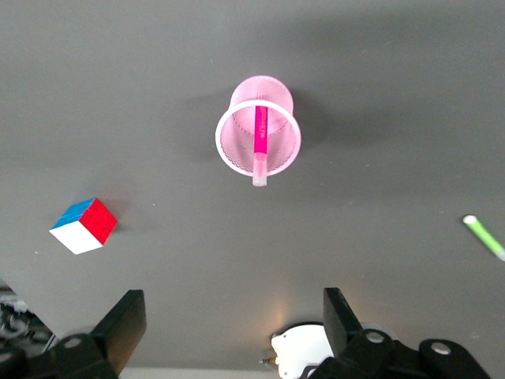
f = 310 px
pointing at the pink marker at (x=259, y=145): required horizontal and vertical move
Give it in centimeters. Number only. Count right and down as positive.

(1.6, -9.9)

If I'm looking through this camera, how far away is the pink marker at (x=259, y=145)? Give it in centimeters. Number only.

34.5

